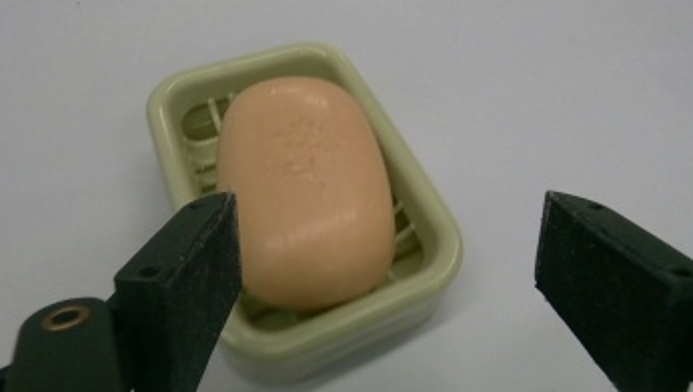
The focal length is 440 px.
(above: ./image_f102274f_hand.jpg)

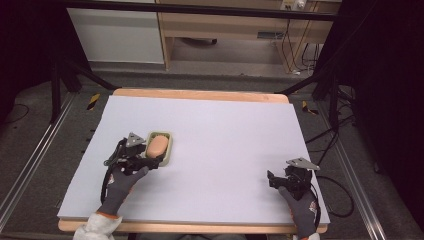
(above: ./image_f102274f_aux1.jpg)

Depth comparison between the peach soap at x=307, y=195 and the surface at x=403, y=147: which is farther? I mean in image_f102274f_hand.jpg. The surface at x=403, y=147.
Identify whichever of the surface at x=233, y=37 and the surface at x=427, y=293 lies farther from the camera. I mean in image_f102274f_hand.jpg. The surface at x=233, y=37.
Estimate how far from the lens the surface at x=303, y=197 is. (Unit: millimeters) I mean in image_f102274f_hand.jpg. 134 millimetres.
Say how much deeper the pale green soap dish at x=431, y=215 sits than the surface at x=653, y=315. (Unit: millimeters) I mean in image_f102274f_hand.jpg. 79 millimetres.
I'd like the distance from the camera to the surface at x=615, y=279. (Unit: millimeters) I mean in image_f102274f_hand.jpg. 76 millimetres.
